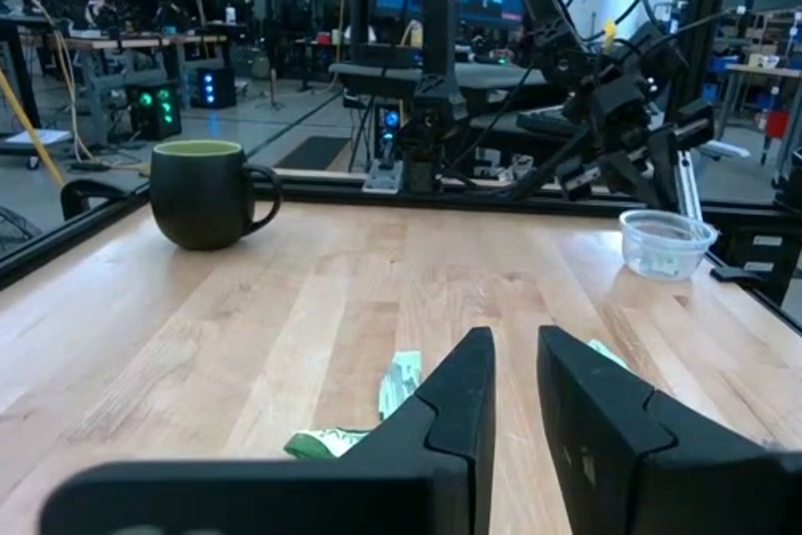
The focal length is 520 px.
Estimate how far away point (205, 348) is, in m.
0.40
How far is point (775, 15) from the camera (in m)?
4.10
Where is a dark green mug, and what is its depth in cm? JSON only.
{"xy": [200, 173], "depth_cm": 51.7}
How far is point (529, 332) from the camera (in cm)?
45.3
